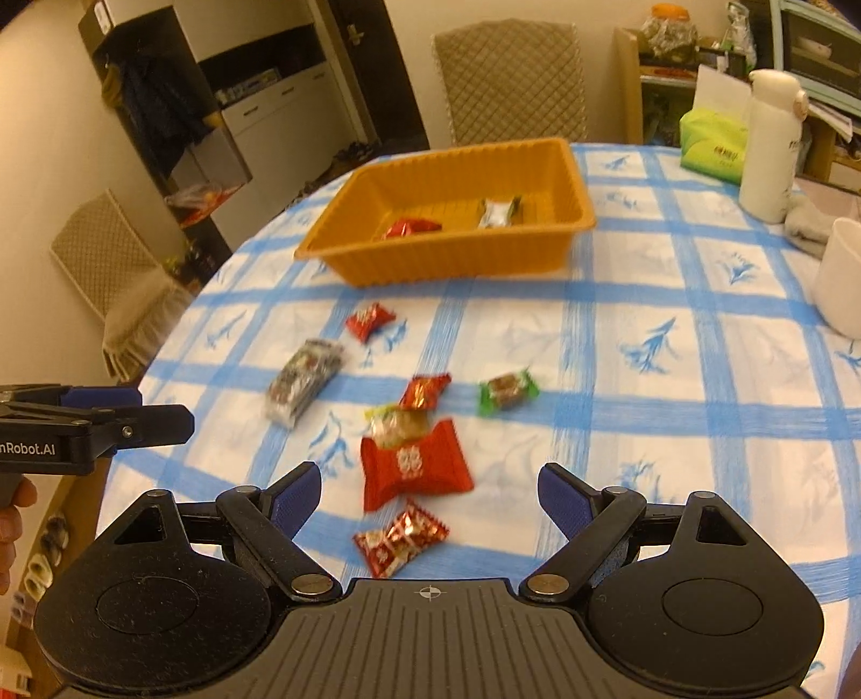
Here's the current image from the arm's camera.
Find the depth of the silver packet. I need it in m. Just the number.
0.318

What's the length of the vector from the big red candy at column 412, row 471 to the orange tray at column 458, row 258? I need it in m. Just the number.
0.201

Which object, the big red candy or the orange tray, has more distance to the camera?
orange tray

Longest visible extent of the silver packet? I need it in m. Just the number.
0.086

